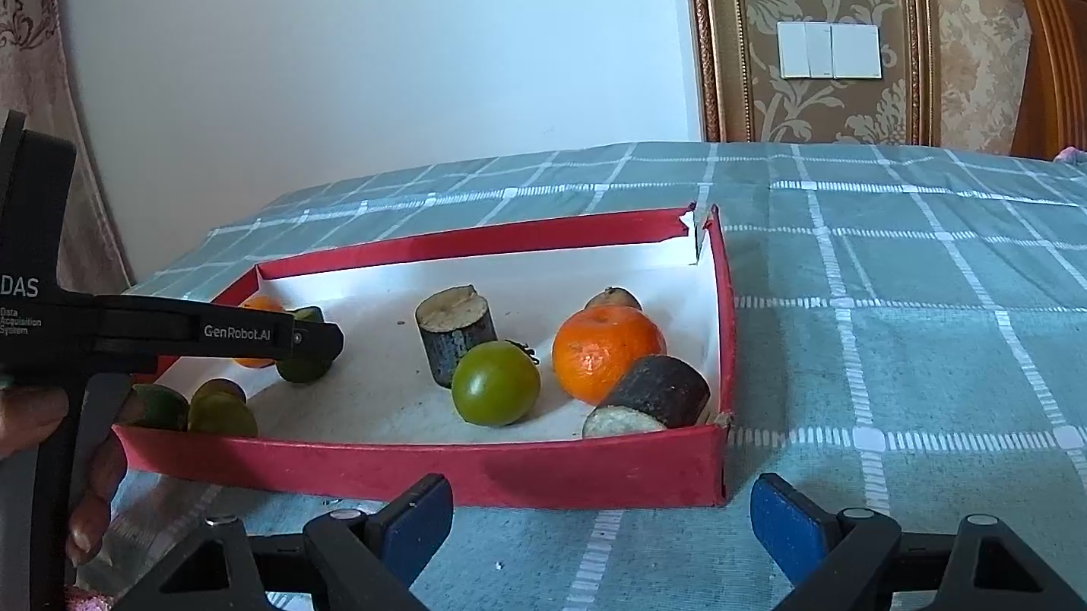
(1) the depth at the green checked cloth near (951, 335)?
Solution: Around 9.5 in
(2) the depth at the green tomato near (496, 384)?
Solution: Around 8.3 in
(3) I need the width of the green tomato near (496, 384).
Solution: Around 1.4 in
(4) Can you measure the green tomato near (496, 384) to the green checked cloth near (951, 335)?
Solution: Around 8.4 in
